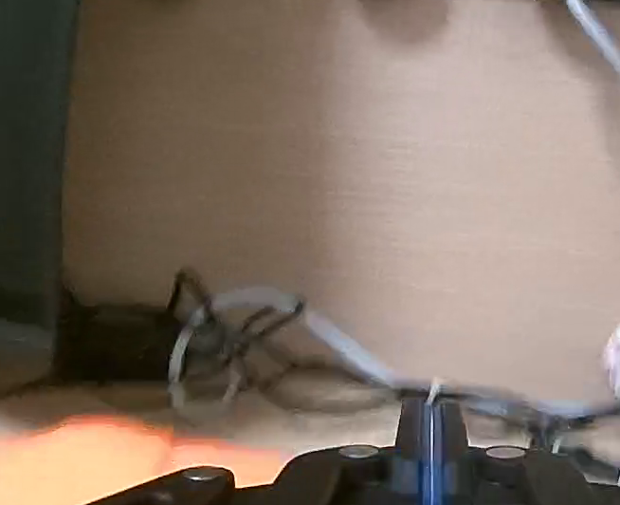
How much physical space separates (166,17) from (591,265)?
33.8cm

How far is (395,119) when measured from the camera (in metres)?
0.470

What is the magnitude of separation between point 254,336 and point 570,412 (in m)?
0.217

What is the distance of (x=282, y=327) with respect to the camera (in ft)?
1.614

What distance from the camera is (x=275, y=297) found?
501 millimetres

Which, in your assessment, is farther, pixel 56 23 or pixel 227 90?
pixel 227 90

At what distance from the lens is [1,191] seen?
1.102ft

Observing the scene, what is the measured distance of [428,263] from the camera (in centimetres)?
48.5

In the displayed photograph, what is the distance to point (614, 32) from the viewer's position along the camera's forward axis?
415 mm

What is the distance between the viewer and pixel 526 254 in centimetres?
46.5

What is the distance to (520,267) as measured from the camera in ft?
1.534

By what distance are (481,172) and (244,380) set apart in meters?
0.216

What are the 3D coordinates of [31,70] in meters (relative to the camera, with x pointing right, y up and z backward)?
(-0.133, 0.085, -0.322)

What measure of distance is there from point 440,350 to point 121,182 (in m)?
0.260

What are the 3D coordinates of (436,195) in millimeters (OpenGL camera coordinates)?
(82, 38, -473)

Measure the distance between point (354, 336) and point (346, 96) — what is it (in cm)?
16.4

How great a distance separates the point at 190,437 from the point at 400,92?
25.6 centimetres

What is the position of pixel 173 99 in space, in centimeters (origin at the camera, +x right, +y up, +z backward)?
(-9.8, 10.7, -50.7)

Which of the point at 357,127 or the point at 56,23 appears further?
the point at 357,127

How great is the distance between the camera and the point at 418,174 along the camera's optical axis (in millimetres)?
474
